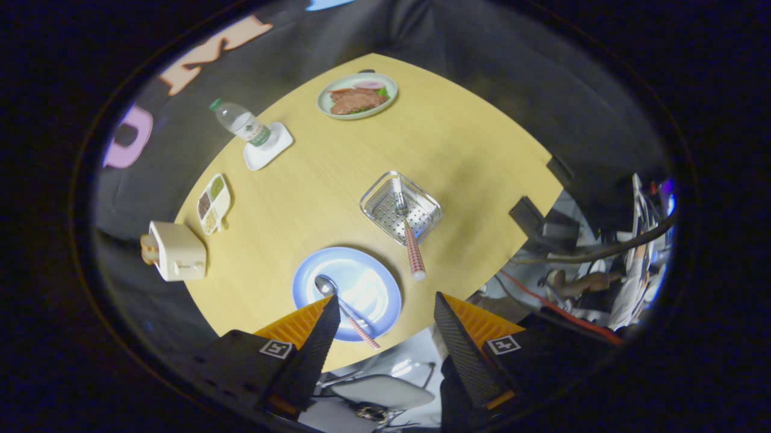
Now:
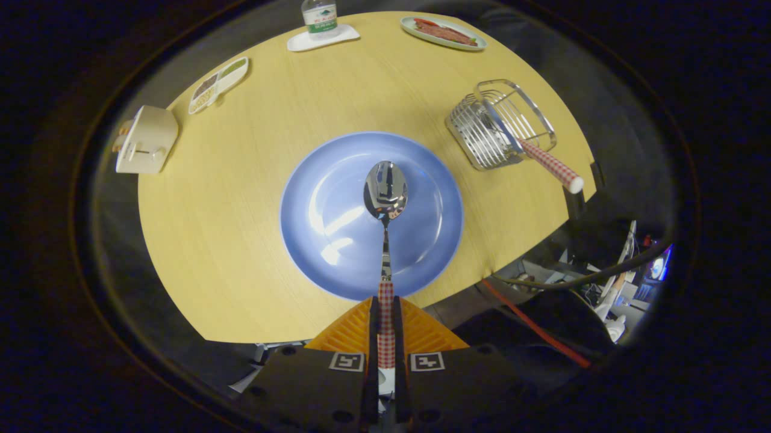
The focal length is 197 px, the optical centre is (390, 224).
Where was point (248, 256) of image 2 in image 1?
hidden
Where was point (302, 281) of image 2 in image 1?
hidden
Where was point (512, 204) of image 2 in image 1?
[448, 258]
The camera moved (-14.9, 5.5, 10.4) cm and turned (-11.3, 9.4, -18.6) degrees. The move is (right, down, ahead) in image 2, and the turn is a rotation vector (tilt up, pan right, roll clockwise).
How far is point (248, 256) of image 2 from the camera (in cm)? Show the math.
In image 1: hidden, so can't triangulate
Depth ≈ 22.9 cm
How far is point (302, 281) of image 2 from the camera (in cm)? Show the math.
In image 1: hidden, so can't triangulate
Depth ≈ 24.0 cm
